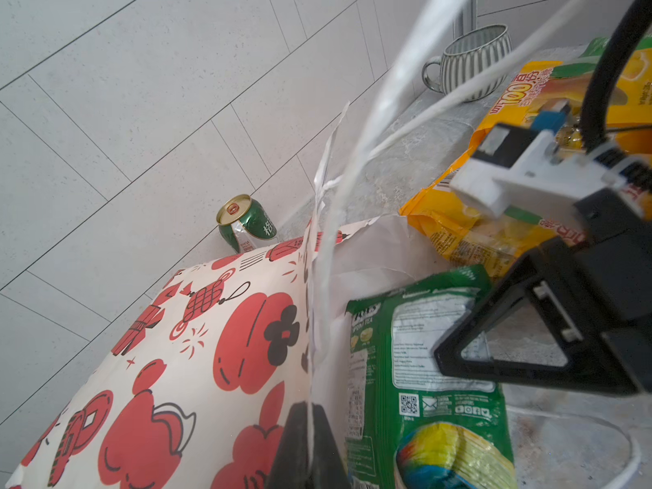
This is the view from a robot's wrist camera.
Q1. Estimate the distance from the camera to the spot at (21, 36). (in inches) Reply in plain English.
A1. The spot at (21, 36) has a depth from the camera of 10.2 inches.

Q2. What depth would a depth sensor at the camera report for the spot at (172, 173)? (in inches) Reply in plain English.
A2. The spot at (172, 173) sits 15.1 inches from the camera.

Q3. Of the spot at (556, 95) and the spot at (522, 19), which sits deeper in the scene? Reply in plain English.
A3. Of the two, the spot at (556, 95) and the spot at (522, 19), the farther is the spot at (522, 19).

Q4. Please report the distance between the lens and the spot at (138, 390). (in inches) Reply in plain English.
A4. The photo places the spot at (138, 390) at a depth of 6.4 inches.

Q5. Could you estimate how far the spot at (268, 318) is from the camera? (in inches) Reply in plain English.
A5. The spot at (268, 318) is at a depth of 5.9 inches.

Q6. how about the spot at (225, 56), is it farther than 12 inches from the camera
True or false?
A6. True.

